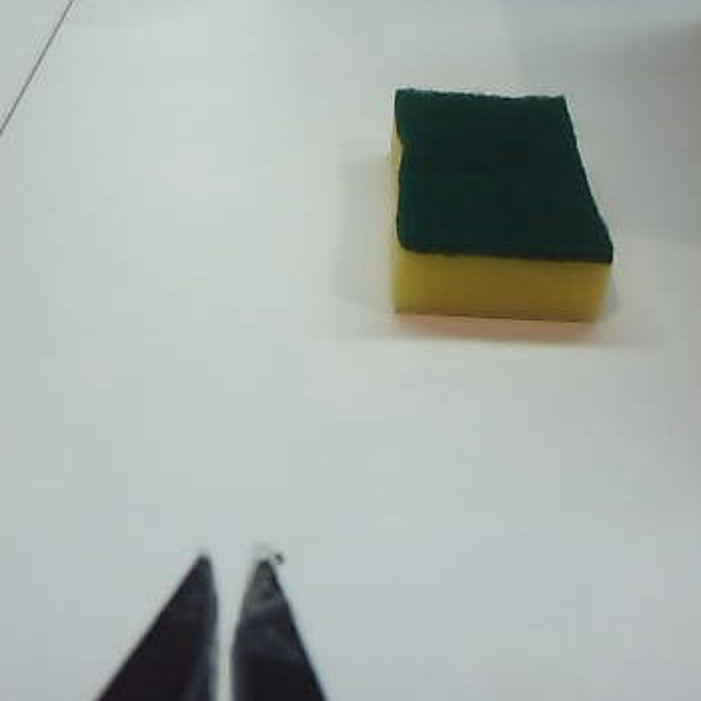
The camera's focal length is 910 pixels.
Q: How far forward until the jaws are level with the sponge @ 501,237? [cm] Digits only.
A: 19.7
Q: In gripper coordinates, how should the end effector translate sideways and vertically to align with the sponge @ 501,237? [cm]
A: right: 6.7, down: 6.8
